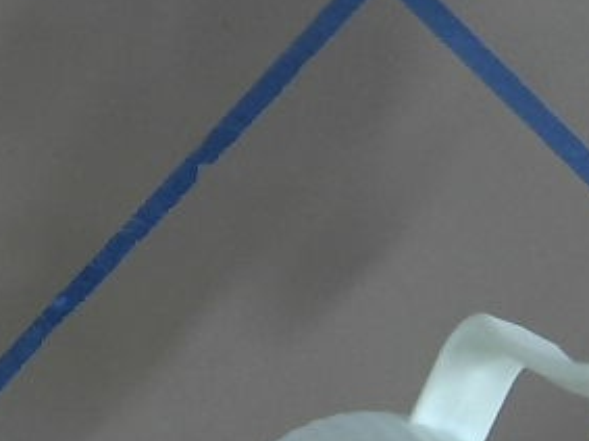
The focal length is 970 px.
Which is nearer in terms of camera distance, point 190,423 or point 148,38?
point 148,38

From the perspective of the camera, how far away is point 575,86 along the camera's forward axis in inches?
15.49

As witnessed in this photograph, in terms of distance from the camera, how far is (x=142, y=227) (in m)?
0.387

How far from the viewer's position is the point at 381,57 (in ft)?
1.255

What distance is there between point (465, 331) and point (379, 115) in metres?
0.165

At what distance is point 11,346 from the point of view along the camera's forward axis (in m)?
0.392

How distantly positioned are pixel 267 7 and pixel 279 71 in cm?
2.4

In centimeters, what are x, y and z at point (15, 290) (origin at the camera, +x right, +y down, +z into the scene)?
(-11.4, 2.8, 38.7)

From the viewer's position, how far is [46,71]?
36.9 centimetres

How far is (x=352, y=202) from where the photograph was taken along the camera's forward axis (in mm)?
395

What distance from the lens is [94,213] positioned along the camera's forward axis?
384 millimetres

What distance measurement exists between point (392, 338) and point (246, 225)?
79 millimetres

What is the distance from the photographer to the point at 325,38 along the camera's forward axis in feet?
1.241

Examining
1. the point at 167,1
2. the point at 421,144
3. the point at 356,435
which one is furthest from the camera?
the point at 421,144

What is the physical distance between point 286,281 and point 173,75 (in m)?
0.095

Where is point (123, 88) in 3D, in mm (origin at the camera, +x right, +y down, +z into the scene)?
(-66, -51, 374)

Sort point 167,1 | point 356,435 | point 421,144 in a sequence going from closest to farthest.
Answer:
point 356,435, point 167,1, point 421,144

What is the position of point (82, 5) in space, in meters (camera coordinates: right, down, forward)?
(-0.080, -0.081, 0.365)

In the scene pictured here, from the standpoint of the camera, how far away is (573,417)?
1.402ft

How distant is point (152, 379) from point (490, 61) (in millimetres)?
186

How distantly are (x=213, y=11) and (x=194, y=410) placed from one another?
0.165 meters

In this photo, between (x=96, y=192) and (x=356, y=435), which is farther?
(x=96, y=192)

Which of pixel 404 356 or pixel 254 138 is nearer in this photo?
pixel 254 138
